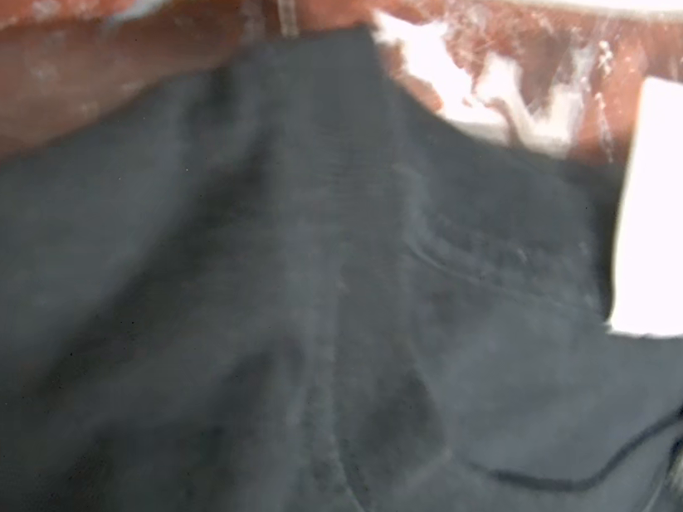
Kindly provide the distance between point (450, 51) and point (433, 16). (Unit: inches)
0.3 in.
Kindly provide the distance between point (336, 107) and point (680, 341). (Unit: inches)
4.3 in.
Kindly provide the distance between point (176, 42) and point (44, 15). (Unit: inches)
0.9 in.
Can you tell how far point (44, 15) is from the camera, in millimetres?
78 mm.
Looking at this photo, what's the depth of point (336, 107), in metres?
0.103 m.
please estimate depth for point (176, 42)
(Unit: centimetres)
9.2 cm.
